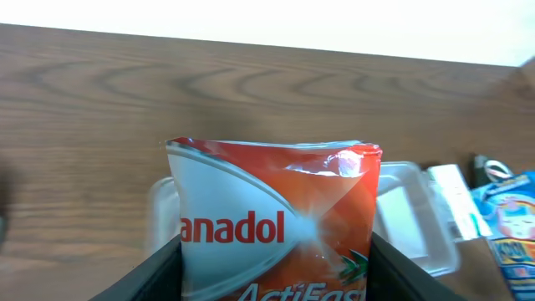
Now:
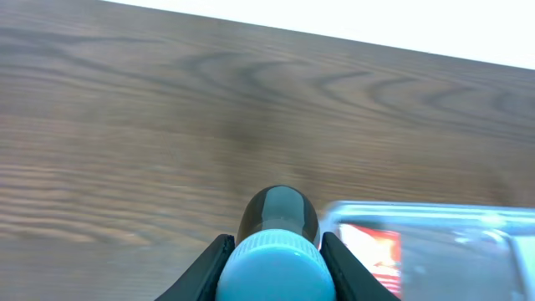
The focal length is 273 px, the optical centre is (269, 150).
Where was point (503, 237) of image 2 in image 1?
hidden
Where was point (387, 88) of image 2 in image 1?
[253, 81]
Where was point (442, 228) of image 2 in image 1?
hidden
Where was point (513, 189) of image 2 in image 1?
hidden
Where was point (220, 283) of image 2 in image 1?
on the gripper
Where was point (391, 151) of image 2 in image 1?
[259, 137]
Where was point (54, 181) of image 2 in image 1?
out of view
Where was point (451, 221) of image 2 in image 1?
hidden
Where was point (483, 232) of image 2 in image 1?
hidden
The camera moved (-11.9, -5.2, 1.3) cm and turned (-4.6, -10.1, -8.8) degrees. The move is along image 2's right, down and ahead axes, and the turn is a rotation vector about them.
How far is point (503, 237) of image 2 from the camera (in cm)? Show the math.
Same point in image 1: hidden, so can't triangulate
Depth ≈ 38.4 cm
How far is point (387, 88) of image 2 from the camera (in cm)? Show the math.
Same point in image 1: (253, 81)
Lens distortion: small
With the camera's turn undone = (253, 81) rotated by (4.6, 10.1, 8.8) degrees = (314, 59)
Shift in x = 314 - 387 = -73 px
Pixels from centre = 314 - 269 = 45 px
Depth = (focal length · move right - pixels from centre · move ahead) / shift = (273 · (-11.9) - 45 · 1.3) / (-73) = (-3248.7 - 58.5) / (-73) = -3307.2 / (-73) = 45.3 cm
